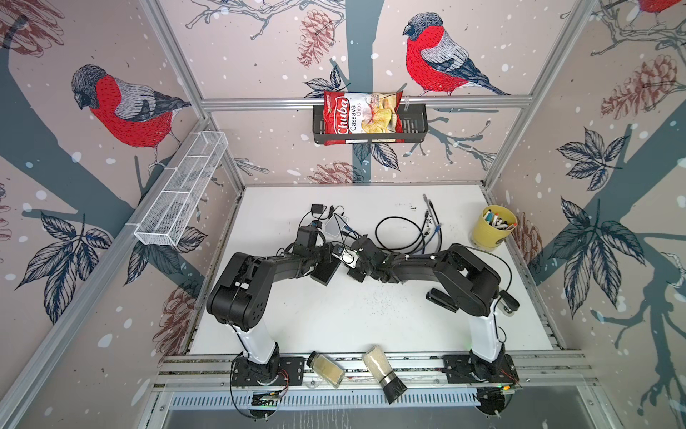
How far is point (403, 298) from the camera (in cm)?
88.6
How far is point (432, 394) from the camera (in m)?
0.708
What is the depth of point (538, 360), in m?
0.771
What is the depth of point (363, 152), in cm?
118.0
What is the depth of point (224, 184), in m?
1.162
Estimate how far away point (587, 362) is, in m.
0.761
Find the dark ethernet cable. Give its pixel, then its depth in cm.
(430, 201), 117.6 cm
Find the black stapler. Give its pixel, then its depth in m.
(438, 297), 0.856 m
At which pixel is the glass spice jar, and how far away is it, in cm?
(331, 372), 70.8 cm
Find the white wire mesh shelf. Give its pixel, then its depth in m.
(177, 200), 0.771 m
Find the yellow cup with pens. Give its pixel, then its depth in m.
(495, 223), 0.939 m
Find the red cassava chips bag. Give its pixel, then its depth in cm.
(350, 118), 91.3 cm
